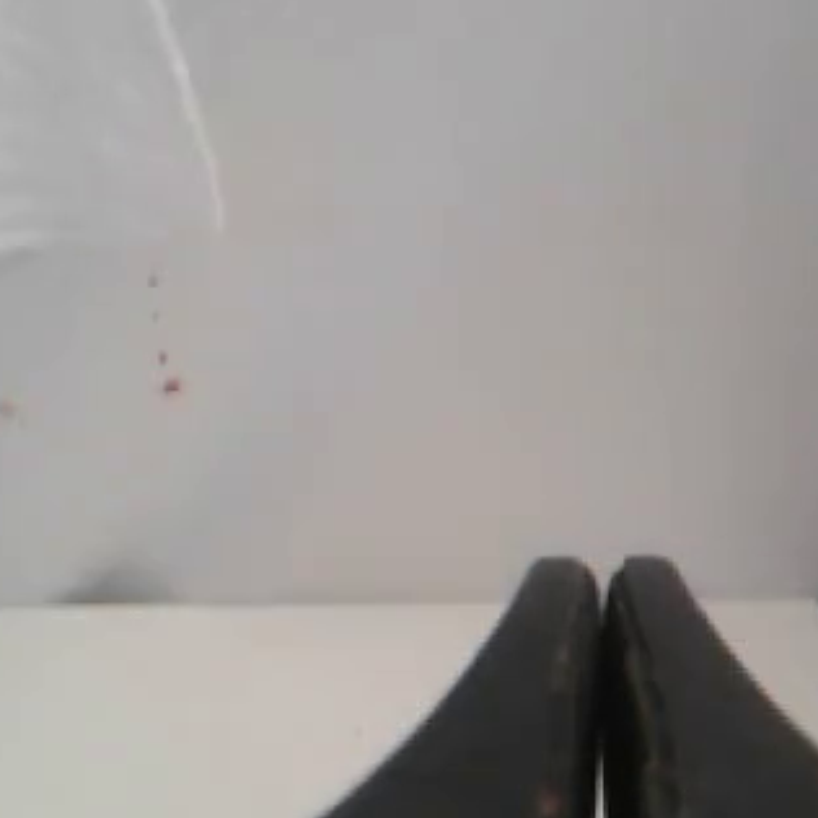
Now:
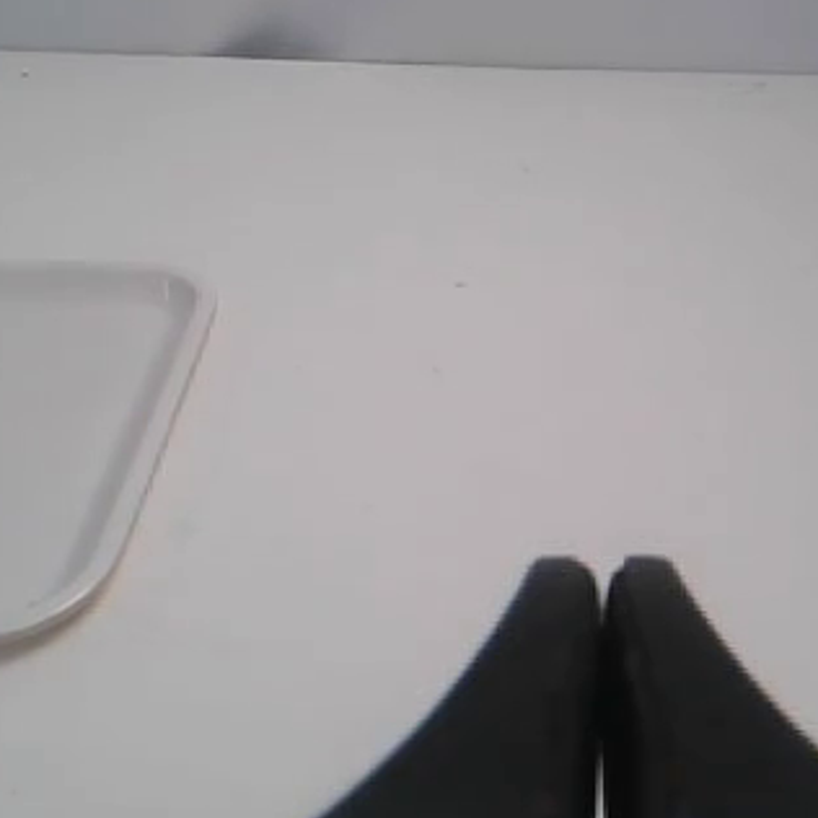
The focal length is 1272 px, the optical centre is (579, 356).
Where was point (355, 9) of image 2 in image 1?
[200, 561]
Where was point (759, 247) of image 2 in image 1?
out of view
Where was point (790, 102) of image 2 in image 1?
hidden
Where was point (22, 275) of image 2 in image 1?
out of view
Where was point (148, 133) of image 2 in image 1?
out of view
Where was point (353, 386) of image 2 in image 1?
out of view
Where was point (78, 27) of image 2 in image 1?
out of view
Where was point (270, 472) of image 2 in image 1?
out of view
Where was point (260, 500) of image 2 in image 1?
out of view
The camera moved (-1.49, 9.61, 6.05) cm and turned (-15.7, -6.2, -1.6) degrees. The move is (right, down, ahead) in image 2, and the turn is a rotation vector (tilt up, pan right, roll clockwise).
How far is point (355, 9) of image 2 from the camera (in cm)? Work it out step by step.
Match in image 1: (200, 561)
Lens distortion: small
Without the rotation = (200, 561) rotated by (15.7, 6.2, 1.6) degrees = (347, 201)
Shift in y = 201 − 9 = 192 px
Pixels from centre = 201 − 356 = -155 px
Depth = (focal length × move down − pixels from centre × move ahead) ÷ shift = (1272 × 9.61 − (-155) × 6.05) ÷ 192 = (12223.92 − (-937.75)) ÷ 192 = 13161.67 ÷ 192 = 68.6 cm
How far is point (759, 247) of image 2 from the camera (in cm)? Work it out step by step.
Match in image 1: out of view, so can't triangulate
Estimated depth ≈ 54.8 cm
